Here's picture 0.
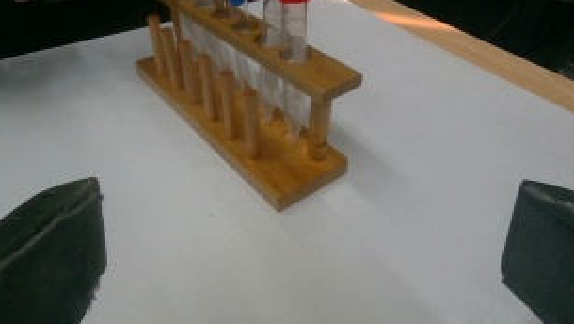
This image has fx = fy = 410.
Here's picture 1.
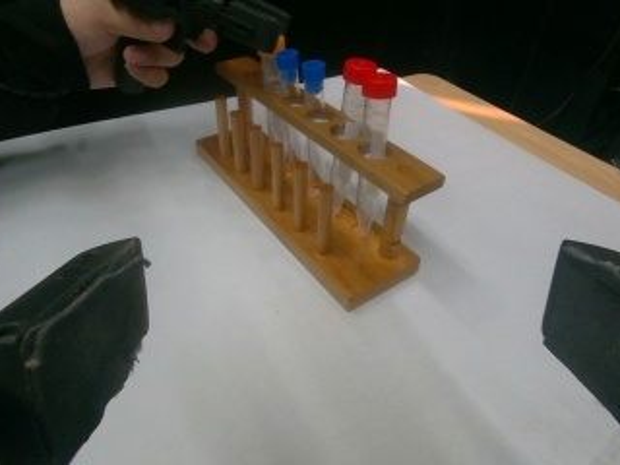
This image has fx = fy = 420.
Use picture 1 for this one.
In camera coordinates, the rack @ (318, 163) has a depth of 342 mm.
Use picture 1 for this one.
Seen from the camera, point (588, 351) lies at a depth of 77 mm.
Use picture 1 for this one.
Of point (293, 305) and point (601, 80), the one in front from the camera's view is point (293, 305).
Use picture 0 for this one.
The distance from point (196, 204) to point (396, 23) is 420 mm.
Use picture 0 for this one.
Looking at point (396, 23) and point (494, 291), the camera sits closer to point (494, 291).
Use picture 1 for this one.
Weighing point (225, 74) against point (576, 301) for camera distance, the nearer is point (576, 301).
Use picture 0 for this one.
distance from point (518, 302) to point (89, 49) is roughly 476 mm
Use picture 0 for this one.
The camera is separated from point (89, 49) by 464 mm.
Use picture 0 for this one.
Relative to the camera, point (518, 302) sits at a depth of 241 mm.
